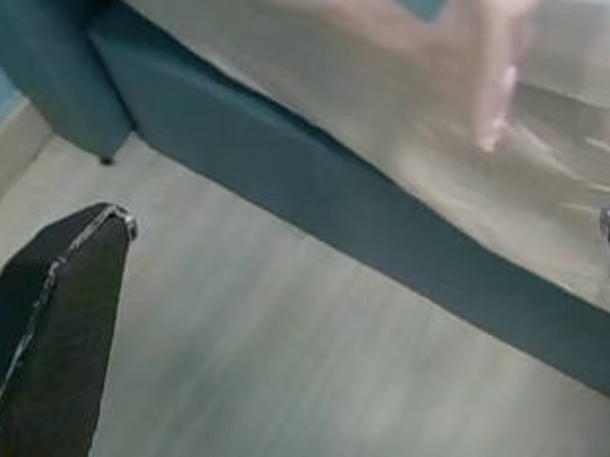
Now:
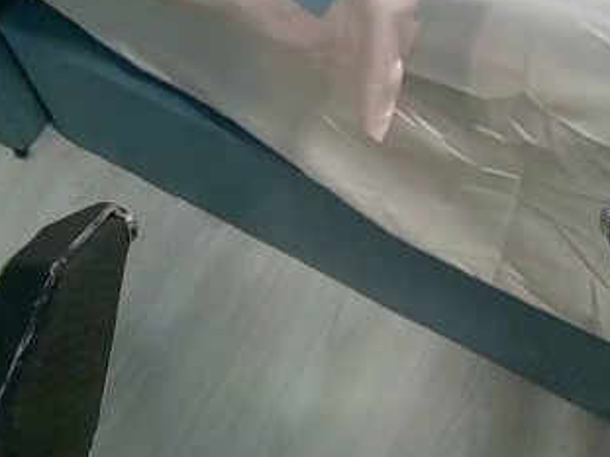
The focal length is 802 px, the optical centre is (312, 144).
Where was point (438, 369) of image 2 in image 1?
[530, 393]
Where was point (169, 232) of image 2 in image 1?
[252, 243]
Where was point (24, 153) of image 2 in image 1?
[109, 161]
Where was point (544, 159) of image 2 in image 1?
out of view
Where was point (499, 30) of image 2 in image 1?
out of view
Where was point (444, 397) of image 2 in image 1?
[535, 421]
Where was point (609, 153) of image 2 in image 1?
out of view
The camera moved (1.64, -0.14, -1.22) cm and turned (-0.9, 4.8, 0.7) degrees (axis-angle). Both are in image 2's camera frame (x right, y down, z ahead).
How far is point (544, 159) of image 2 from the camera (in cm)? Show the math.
Same point in image 1: out of view, so can't triangulate
Estimated depth ~ 38.9 cm
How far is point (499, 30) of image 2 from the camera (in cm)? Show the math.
Same point in image 1: out of view, so can't triangulate
Estimated depth ~ 35.5 cm
